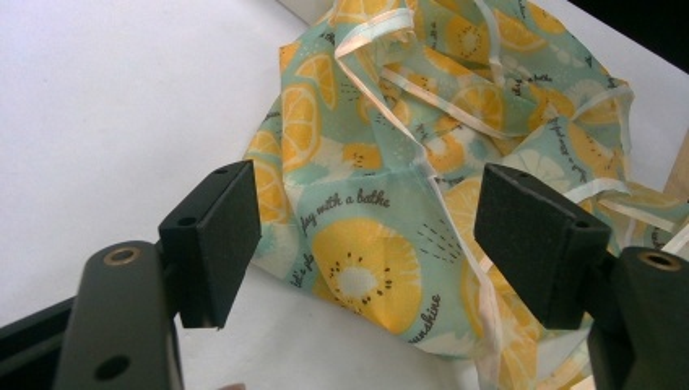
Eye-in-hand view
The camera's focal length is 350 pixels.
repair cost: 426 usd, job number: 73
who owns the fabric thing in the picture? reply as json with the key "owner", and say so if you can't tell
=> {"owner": "can't tell from the photo"}
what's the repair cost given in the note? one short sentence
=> the repair cost is 426 usd.
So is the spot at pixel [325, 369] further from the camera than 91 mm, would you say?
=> yes
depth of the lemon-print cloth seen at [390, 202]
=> approx. 137 mm
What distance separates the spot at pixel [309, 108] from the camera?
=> approx. 168 mm
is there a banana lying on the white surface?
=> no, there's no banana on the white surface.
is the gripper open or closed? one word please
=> open
